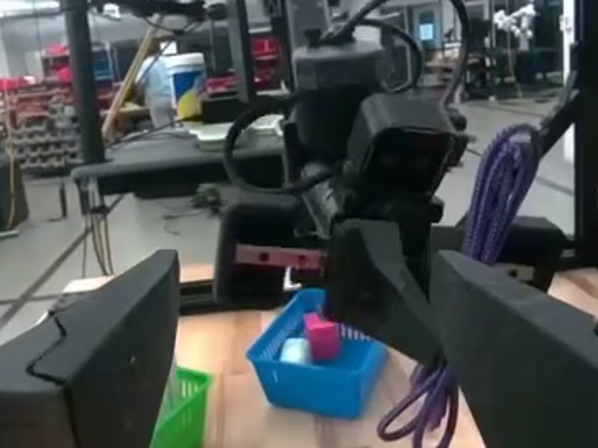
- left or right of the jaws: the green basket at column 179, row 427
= left
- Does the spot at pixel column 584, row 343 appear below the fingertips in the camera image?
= yes
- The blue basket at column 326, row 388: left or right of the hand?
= right
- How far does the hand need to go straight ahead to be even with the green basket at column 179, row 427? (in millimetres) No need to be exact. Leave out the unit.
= 242
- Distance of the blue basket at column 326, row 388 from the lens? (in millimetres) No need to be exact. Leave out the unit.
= 460
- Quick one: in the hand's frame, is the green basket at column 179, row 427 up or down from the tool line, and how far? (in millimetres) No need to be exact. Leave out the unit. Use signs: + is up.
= -282
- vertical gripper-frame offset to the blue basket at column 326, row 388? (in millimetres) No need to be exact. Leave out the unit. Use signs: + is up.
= -271
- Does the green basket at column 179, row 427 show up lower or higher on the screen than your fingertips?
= lower
